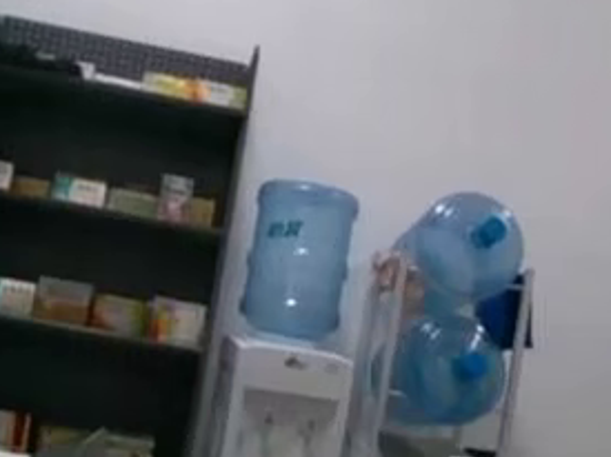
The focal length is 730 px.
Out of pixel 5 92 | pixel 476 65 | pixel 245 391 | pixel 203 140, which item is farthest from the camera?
pixel 476 65

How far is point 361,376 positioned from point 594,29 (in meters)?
1.32

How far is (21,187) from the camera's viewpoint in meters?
1.94

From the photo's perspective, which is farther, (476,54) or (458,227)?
(476,54)

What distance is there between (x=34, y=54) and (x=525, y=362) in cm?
168.7

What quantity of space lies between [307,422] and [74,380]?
69.6cm

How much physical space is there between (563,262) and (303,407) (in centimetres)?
104.8

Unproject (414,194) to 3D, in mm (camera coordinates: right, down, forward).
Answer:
(324, -101, 2299)

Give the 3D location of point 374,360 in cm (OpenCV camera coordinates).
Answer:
(18.8, 37.3, 206.9)

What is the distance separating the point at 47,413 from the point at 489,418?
1.32 meters

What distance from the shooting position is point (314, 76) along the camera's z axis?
2266 mm

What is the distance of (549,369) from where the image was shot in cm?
233.9

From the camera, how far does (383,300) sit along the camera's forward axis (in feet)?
6.72

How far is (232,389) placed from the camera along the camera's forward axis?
1.75 m

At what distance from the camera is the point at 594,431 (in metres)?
2.35

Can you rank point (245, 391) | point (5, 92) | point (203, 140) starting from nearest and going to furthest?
point (245, 391) < point (5, 92) < point (203, 140)

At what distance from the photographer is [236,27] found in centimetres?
223.2

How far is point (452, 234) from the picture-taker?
1861mm

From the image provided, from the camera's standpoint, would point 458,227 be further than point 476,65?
No

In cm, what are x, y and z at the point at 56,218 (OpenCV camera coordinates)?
(-72.0, -2.9, 204.5)

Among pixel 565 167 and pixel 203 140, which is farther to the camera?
pixel 565 167

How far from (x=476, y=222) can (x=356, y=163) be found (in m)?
0.55

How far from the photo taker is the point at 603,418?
2.36 metres
